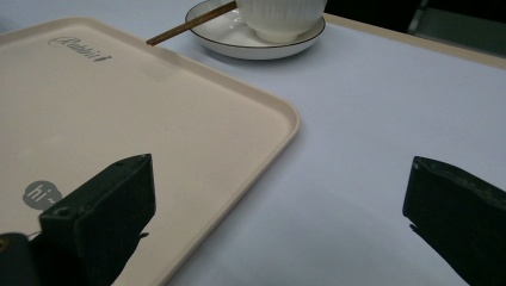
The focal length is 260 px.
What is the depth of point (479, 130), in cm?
23.6
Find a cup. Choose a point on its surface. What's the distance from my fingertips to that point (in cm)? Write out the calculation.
Where the fingertips would meet: at (273, 157), depth: about 11.2 cm
Cup: at (279, 19), depth: about 29.6 cm
Forward = object depth - fingertip depth = 29.6 - 11.2 = 18.4 cm
Right of the fingertips: about 2.2 cm
Down from the fingertips: about -14.8 cm
Straight-line distance = sqrt(forward^2 + right^2 + down^2) = sqrt(18.4^2 + 2.2^2 + (-14.8)^2) = 23.7 cm
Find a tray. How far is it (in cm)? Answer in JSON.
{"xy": [108, 99], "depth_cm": 25.4}
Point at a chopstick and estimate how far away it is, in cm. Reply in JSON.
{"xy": [164, 38], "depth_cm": 29.1}
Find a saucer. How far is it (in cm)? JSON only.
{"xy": [223, 33], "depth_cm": 35.1}
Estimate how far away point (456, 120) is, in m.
0.245
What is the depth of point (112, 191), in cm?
6.6
